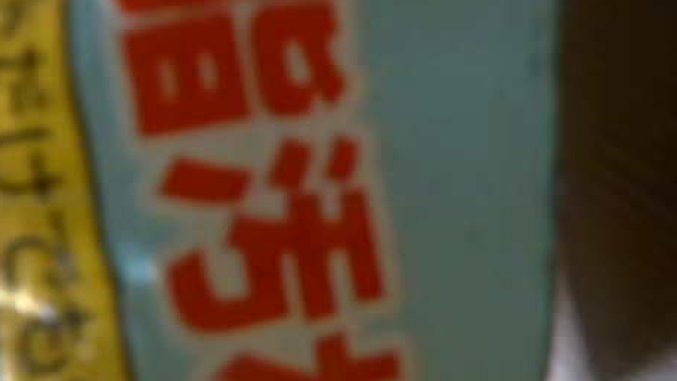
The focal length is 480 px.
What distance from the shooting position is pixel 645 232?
12.1cm

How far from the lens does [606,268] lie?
0.428 ft

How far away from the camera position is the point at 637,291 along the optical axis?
0.125 m

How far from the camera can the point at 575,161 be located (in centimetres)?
13.1

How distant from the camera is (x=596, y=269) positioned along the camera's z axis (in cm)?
13.3

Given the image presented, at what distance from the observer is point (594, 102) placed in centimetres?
12.4

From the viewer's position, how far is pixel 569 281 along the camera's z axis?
0.458 ft

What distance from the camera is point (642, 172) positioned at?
0.119m

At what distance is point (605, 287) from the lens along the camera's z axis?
0.132 m
